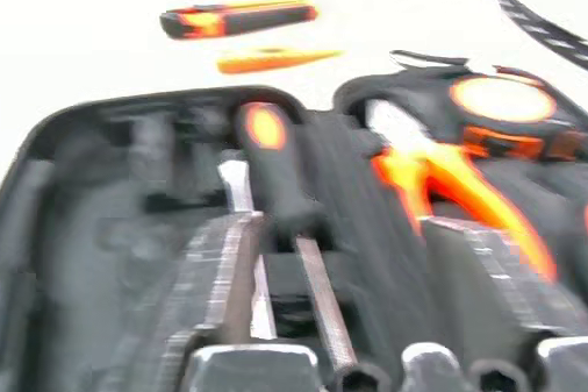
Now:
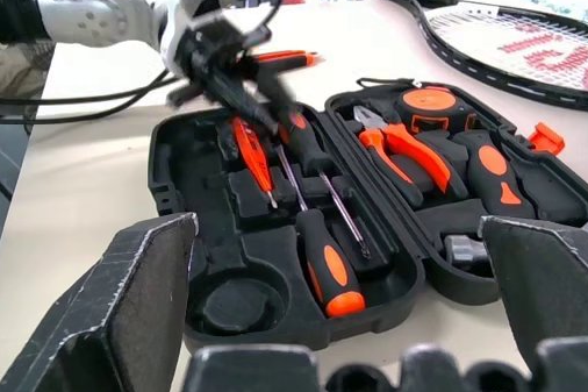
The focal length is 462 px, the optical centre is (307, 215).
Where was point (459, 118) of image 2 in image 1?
[553, 139]
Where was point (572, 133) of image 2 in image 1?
out of view
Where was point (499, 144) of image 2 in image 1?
out of view
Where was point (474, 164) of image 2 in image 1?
[587, 243]
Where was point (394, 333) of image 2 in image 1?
out of view
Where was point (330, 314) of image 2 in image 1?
out of view
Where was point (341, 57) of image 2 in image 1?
[363, 11]
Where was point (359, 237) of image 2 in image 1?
out of view
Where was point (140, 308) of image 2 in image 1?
on the gripper
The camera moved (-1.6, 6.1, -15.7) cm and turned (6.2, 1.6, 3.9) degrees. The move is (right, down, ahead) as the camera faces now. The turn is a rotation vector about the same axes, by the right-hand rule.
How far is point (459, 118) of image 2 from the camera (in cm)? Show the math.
Same point in image 1: (553, 139)
Lens distortion: small
Corrected for the turn = (553, 139) rotated by (-6.2, -1.6, -3.9) degrees = (530, 175)
Shift in x = 530 - 459 = 71 px
Pixels from centre = 530 - 307 = 223 px
Depth = (focal length * move right - pixels from centre * move ahead) / shift = (462 * (-1.6) - 223 * (-15.7)) / 71 = (-739.2 - (-3501.1)) / 71 = 2761.9 / 71 = 38.9 cm
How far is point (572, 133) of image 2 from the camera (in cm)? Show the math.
Same point in image 1: out of view, so can't triangulate
Estimated depth: about 44.5 cm
